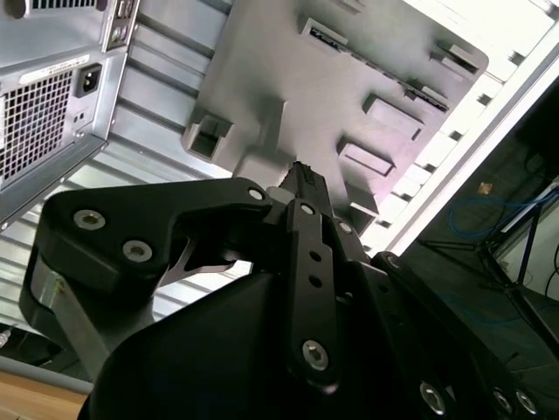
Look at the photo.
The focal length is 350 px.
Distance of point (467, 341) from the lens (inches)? Its depth is about 3.8 in.
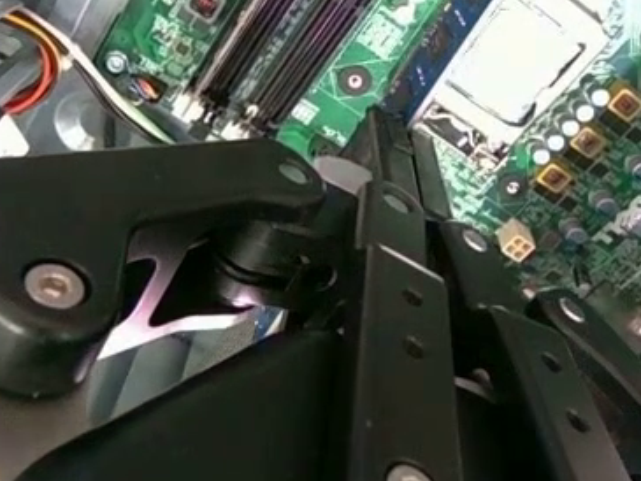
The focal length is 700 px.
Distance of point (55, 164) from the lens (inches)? Its depth is about 3.6 in.
